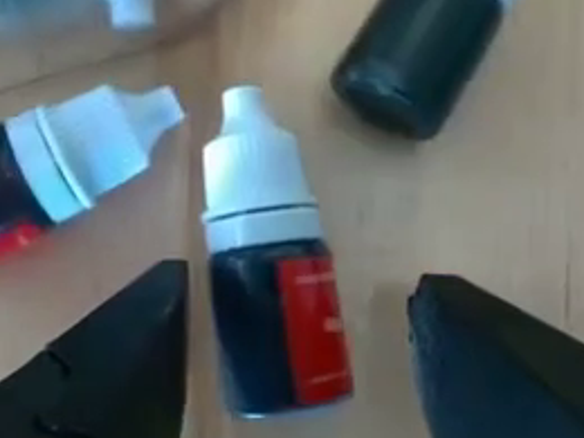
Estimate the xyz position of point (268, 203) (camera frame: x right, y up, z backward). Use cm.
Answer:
(-0.4, 0.2, -10.7)

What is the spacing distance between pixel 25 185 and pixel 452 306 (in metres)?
0.061

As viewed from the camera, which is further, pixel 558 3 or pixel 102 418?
pixel 558 3

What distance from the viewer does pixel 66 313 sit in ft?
0.387

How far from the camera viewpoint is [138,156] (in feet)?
0.357

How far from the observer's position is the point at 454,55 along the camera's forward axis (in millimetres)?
113

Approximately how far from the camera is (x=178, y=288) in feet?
0.312

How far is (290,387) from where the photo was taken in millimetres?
103

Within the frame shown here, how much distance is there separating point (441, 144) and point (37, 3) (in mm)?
74

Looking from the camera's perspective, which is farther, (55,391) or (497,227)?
(497,227)

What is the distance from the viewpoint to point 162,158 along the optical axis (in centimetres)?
12.3

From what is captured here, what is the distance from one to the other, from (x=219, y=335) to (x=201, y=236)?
21 mm

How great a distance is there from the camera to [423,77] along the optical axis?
0.110m

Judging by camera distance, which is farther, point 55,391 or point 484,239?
point 484,239

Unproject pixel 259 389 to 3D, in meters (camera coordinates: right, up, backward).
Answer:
(-0.005, -0.024, -0.104)

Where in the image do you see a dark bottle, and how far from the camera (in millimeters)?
(427, 25), 111 millimeters

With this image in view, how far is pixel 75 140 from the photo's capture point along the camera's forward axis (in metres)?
0.104

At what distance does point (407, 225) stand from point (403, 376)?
25 mm
